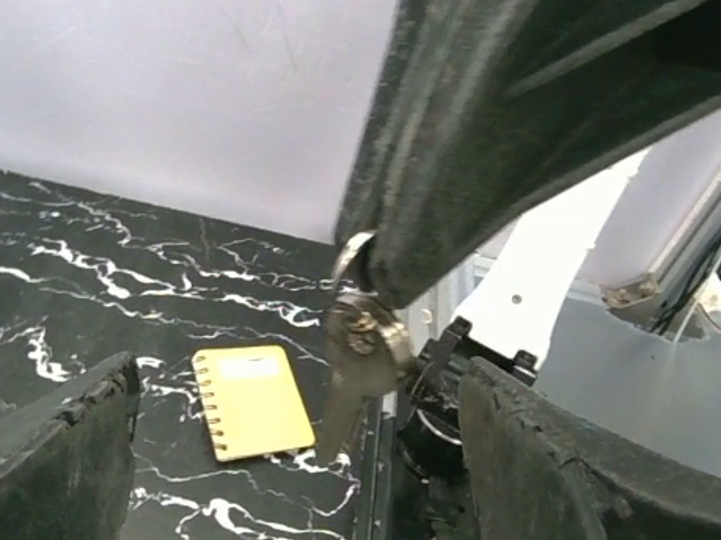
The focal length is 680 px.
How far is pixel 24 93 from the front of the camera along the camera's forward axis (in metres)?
0.688

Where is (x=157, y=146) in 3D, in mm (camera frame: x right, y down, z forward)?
(-216, -131, 714)

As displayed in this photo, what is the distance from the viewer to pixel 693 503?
2.89 inches

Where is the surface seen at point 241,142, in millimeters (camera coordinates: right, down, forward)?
(-124, -132, 703)

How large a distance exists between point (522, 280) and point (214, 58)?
1.250 ft

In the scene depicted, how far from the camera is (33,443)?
89 millimetres

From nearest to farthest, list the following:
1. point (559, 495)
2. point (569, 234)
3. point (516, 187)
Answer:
point (559, 495) < point (516, 187) < point (569, 234)

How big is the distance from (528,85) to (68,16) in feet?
2.109

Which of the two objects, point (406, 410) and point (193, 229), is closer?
point (406, 410)

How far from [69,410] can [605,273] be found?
0.758 metres

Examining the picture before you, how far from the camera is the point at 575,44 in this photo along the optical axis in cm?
11.1

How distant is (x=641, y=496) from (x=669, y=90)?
0.083 m

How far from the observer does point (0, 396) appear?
50.6 cm

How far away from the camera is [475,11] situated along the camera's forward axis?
0.101 meters

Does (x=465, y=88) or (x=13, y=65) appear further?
(x=13, y=65)

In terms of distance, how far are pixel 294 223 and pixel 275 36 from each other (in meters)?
0.202

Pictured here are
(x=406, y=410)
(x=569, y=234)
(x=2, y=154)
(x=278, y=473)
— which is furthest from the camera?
(x=2, y=154)

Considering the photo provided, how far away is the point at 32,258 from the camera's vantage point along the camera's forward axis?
62.5 centimetres

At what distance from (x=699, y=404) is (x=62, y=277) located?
0.630 m

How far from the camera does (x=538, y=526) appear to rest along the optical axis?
0.095 m

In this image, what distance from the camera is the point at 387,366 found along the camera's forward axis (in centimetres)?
11.9

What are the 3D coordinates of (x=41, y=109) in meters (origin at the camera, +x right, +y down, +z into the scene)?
(-0.337, -0.170, 0.697)

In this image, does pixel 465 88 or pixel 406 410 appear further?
pixel 406 410
